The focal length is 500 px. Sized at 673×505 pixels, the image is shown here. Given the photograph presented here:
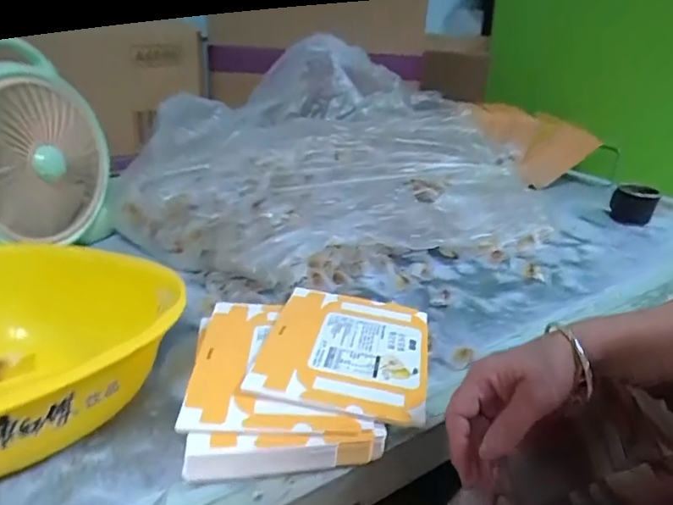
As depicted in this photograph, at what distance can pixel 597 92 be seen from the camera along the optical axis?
3.610 ft

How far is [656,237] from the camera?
81.6cm

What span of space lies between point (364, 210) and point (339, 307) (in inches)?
5.56

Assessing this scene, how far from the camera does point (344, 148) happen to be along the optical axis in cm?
68.8

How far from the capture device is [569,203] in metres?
0.90

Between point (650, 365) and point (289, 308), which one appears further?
point (289, 308)

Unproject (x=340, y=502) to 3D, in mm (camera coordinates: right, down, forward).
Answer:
(3, 181, 365)

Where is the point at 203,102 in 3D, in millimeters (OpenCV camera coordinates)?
(-159, -180, 603)

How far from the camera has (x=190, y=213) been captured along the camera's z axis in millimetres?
584

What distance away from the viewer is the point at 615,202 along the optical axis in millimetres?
895

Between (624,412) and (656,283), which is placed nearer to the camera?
(624,412)

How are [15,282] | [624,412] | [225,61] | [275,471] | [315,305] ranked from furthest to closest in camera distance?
1. [225,61]
2. [624,412]
3. [315,305]
4. [15,282]
5. [275,471]

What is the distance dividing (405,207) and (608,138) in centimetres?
66.4

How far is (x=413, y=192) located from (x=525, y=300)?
219 millimetres

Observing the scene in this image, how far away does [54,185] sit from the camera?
586 millimetres

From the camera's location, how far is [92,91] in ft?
2.72

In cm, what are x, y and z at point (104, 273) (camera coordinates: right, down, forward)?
(-19.6, 1.8, 42.6)

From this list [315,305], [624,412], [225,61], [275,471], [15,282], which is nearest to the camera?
[275,471]

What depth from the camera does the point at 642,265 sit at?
0.70 m

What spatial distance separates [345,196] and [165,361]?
0.964 ft

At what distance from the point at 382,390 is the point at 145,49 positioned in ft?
1.95

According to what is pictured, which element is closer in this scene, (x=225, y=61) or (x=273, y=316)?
(x=273, y=316)

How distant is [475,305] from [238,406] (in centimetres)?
31.3
